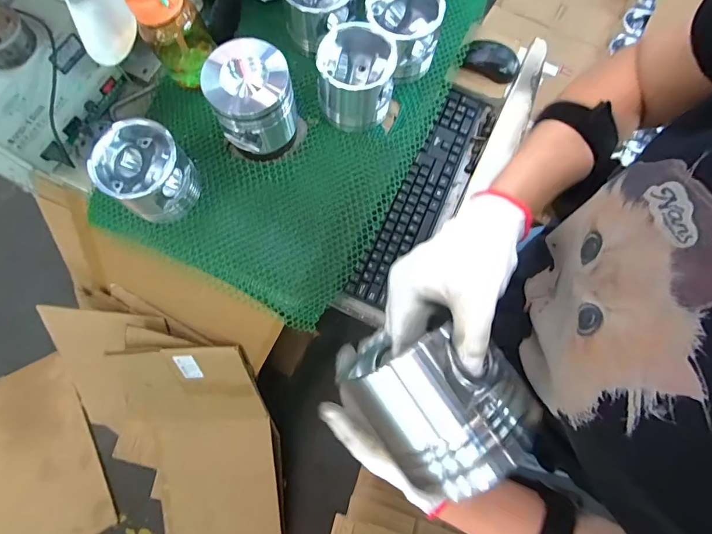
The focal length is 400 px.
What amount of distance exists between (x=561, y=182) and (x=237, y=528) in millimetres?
1257

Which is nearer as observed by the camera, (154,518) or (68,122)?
(68,122)

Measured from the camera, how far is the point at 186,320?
3.237 ft

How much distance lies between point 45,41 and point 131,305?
2.117 ft

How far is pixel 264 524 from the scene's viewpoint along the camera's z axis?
44.86 inches

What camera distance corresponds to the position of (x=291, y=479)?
116.3cm

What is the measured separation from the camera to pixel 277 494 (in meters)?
1.126

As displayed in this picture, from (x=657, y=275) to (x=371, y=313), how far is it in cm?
47.5

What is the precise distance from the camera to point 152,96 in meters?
0.675

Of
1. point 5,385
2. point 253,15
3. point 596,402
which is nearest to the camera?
point 596,402

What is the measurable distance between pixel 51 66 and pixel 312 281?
46.3cm

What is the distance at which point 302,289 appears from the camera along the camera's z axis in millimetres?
586

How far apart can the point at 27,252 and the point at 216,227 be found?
60.16 inches

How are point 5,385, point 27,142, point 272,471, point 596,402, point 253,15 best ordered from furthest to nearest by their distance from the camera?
point 5,385
point 272,471
point 253,15
point 27,142
point 596,402

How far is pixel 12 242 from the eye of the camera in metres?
1.577

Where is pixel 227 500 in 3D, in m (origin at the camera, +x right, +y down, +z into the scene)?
(-0.366, 0.661, 1.132)

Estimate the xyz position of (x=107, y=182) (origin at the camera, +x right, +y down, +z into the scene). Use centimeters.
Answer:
(-33.6, -11.4, 53.4)

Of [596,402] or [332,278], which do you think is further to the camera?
[332,278]

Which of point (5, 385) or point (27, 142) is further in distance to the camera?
point (5, 385)

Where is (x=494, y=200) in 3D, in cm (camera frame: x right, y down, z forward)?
(9.6, -4.7, 28.7)

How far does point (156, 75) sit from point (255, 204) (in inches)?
11.76

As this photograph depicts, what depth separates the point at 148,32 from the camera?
1.821ft

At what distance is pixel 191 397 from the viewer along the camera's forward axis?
40.88 inches
